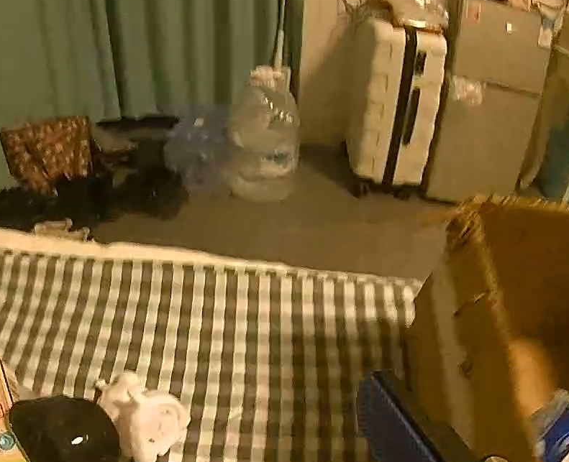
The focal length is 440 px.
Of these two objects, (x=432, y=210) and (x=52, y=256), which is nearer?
(x=52, y=256)

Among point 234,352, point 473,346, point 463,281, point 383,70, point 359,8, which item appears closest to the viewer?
point 473,346

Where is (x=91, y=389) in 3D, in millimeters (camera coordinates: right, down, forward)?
(-138, 119, 291)

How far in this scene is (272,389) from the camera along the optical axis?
0.313 metres

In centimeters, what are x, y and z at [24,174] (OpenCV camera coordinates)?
(-90.6, -20.8, 136.9)

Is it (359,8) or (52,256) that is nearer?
(52,256)

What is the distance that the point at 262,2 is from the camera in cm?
167.8

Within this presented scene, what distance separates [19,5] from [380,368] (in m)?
1.540

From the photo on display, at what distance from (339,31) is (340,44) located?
0.058 meters

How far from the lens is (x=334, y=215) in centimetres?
155.6

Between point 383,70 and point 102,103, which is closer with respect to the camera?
point 383,70

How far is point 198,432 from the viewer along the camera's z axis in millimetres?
279

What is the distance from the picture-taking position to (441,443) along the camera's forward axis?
0.081 metres

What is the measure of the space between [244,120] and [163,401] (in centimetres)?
124.7

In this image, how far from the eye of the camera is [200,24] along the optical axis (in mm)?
1730

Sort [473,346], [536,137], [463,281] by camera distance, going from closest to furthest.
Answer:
[473,346]
[463,281]
[536,137]

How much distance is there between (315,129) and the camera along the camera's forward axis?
6.374 feet

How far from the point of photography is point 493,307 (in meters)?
0.209

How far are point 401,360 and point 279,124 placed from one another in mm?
1152

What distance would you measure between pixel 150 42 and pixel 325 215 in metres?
1.079

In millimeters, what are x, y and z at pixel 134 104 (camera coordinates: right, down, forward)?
(-680, -601, 1938)

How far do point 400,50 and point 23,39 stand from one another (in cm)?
128.0

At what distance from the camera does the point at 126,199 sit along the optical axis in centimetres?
142.9
